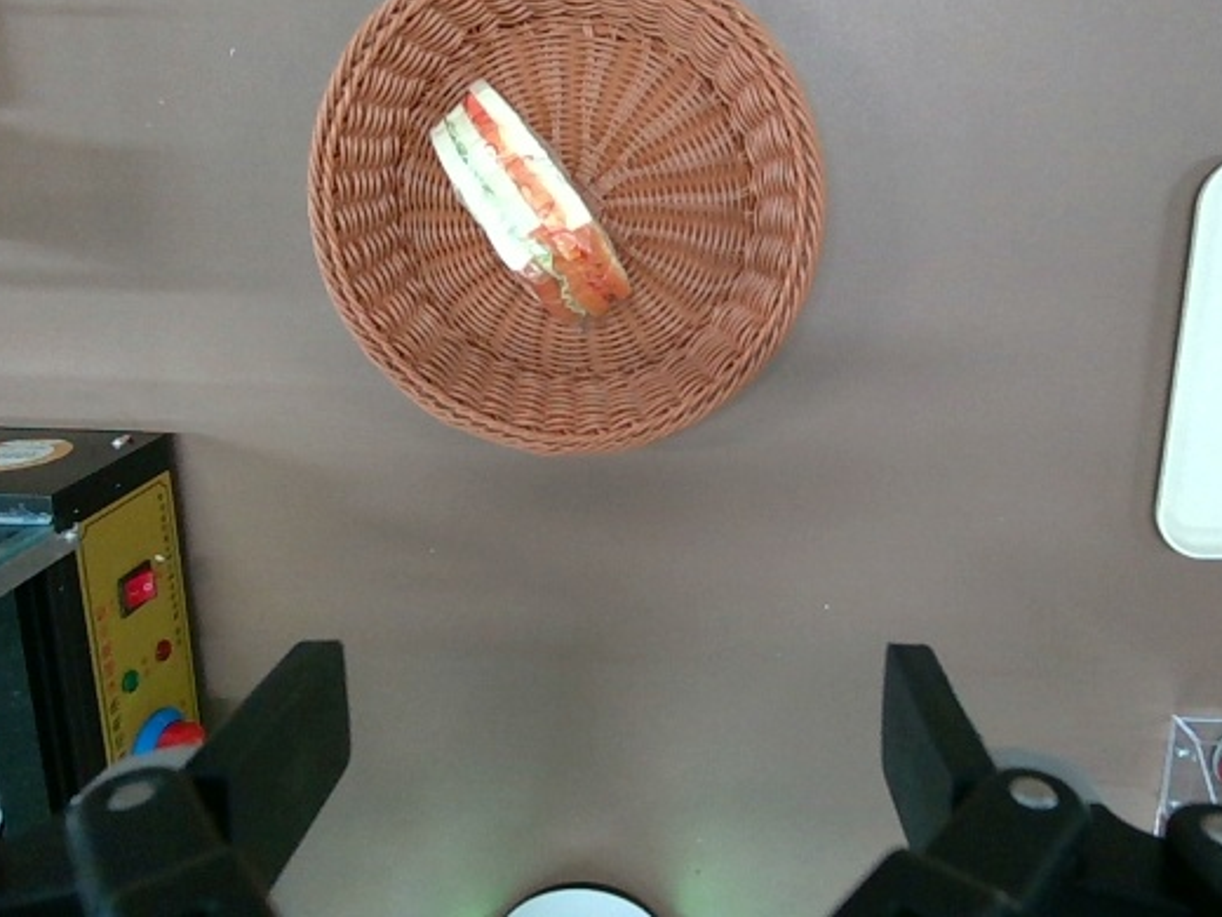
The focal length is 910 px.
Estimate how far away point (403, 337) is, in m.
0.554
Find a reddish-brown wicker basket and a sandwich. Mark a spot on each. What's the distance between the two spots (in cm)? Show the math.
Reddish-brown wicker basket: pixel (710, 259), depth ≈ 56.9 cm
Sandwich: pixel (529, 201), depth ≈ 46.4 cm
Difference in the image plane ≈ 9.6 cm
Depth difference = 56.9 − 46.4 = 10.5 cm
Straight-line distance = √(difference in the image plane² + depth difference²) = √(9.6² + 10.5²) = 14.2 cm
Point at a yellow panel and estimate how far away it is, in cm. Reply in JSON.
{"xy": [121, 588], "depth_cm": 56.0}
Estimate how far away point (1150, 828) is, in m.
0.648
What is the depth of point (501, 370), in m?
0.580
